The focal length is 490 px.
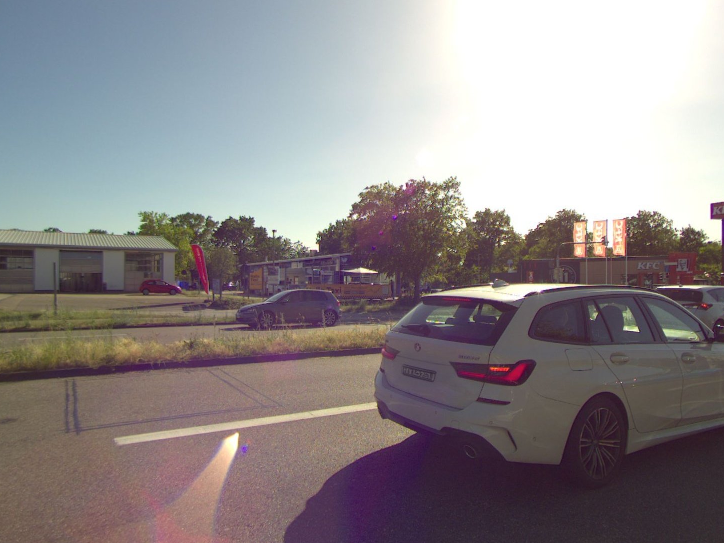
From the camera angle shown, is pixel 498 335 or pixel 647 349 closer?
pixel 498 335

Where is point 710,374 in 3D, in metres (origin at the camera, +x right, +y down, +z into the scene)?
(3.18, 0.90, 4.57)

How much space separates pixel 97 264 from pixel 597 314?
2182 inches

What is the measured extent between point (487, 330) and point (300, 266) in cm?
4956

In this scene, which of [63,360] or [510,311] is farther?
[63,360]

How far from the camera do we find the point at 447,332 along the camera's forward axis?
3.77 m

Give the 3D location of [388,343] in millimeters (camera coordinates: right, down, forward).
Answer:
(224, 577, 4154)

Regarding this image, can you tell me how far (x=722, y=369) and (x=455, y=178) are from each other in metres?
29.6

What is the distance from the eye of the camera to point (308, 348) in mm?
9439

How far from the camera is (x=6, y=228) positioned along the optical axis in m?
52.8

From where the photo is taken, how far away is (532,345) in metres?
3.50

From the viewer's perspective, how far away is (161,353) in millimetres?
8210

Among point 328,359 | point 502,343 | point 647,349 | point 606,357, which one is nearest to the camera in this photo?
point 502,343

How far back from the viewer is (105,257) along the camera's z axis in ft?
167

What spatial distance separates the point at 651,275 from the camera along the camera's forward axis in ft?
243

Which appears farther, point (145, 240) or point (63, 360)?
point (145, 240)

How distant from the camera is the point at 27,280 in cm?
4758

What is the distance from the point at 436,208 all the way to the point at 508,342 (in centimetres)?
3008

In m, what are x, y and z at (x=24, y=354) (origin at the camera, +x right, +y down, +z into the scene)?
(-5.05, 1.20, 7.24)

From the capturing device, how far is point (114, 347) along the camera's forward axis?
26.0ft

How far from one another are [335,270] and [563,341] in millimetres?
42063

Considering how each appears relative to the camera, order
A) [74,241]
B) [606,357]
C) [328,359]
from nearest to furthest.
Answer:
[606,357]
[328,359]
[74,241]

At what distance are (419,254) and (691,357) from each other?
2723cm
